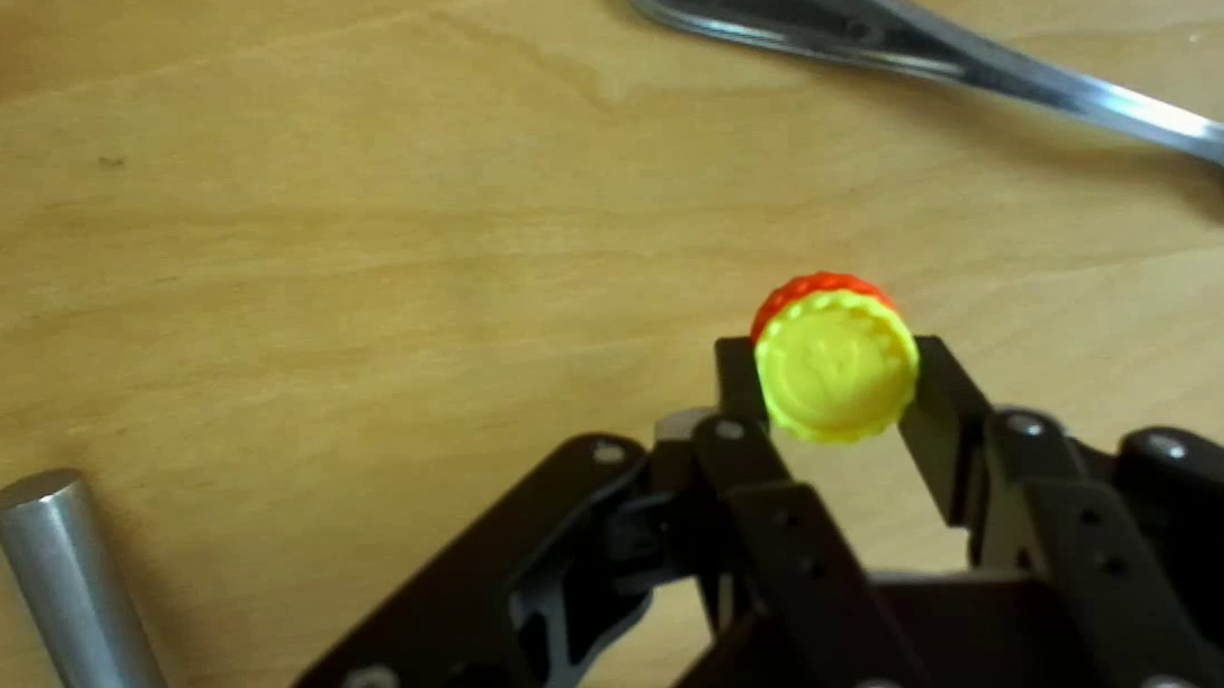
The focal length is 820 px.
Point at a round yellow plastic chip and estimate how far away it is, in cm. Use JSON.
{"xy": [838, 358], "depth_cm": 15.6}
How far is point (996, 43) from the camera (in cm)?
17.0
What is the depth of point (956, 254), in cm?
19.2
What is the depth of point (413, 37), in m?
0.179
